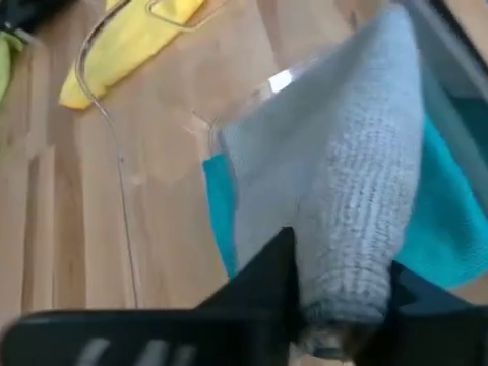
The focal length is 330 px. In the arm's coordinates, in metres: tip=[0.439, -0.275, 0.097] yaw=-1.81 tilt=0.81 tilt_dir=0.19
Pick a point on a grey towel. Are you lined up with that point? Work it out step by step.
Grey towel: at (355, 253)
Where the gripper would land if it went straight down: (368, 269)
Error right in the picture: about 0.020 m, ignoring height (the point only appears left of the landing spot because of the viewpoint)
Error up in the picture: about -0.010 m, ignoring height (the point only appears above the landing spot because of the viewpoint)
Picture right, in the arm's axes = (cos(yaw), sin(yaw)) = (cos(-1.81), sin(-1.81)) = (-0.237, -0.972)
Picture up, in the arm's axes = (-sin(yaw), cos(yaw)) = (0.972, -0.237)
Move = error right * picture right + error up * picture up = 0.020 * (-0.237, -0.972) + (-0.010) * (0.972, -0.237) = (-0.014, -0.017) m
New position = tip + move = (0.439, -0.275) + (-0.014, -0.017) = (0.425, -0.292) m
Length of the move = sqrt((-0.014)^2 + (-0.017)^2) = 0.022 m
Lined up (within 0.02 m)? 0.022 >= 0.02, so no
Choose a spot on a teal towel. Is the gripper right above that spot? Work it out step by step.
Teal towel: at (463, 224)
Where the gripper would land if it went straight down: (368, 269)
Error right in the picture: about 0.052 m
Error up in the picture: about 0.017 m
Picture right, in the arm's axes = (cos(yaw), sin(yaw)) = (cos(-1.81), sin(-1.81)) = (-0.237, -0.972)
Picture up, in the arm's axes = (-sin(yaw), cos(yaw)) = (0.972, -0.237)
Move = error right * picture right + error up * picture up = 0.052 * (-0.237, -0.972) + 0.017 * (0.972, -0.237) = (0.004, -0.055) m
New position = tip + move = (0.439, -0.275) + (0.004, -0.055) = (0.443, -0.330) m
Length of the move = sqrt(0.004^2 + (-0.055)^2) = 0.055 m
Lined up (within 0.02 m)? 0.055 >= 0.02, so no
